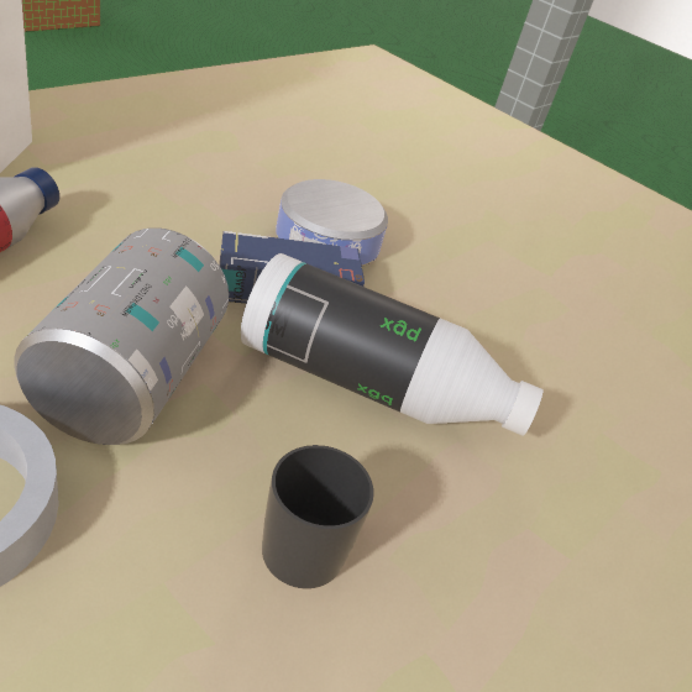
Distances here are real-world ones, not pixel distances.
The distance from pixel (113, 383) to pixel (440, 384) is 17 centimetres.
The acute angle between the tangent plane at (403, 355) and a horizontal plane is 48 deg.
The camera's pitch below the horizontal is 39 deg.
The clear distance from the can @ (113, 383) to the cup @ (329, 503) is 7 centimetres.
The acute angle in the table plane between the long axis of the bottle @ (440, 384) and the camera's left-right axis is 22 deg.
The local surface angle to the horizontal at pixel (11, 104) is 90 deg.
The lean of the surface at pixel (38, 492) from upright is 90 deg.
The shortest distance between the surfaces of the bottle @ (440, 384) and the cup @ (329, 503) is 8 centimetres.
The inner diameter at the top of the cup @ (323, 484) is 4 centimetres.
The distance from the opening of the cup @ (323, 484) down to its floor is 5 centimetres.
